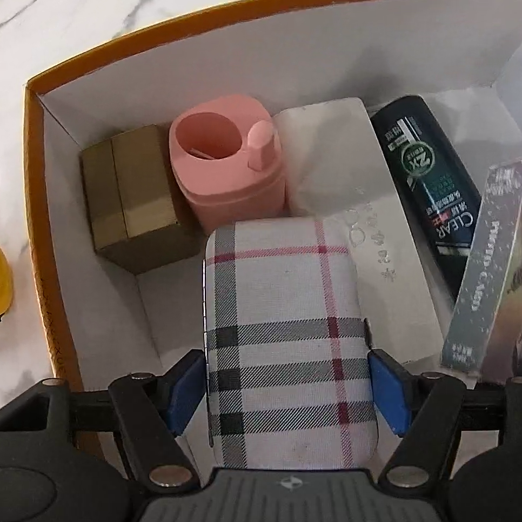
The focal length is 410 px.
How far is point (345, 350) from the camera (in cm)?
14.1
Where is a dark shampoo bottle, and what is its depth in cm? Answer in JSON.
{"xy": [428, 183], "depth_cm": 21.9}
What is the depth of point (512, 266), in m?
0.131
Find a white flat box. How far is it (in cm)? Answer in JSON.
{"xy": [358, 203], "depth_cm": 21.4}
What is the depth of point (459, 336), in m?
0.140
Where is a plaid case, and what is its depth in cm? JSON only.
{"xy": [288, 334], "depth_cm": 14.3}
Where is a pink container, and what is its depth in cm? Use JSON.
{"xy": [229, 161], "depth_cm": 17.3}
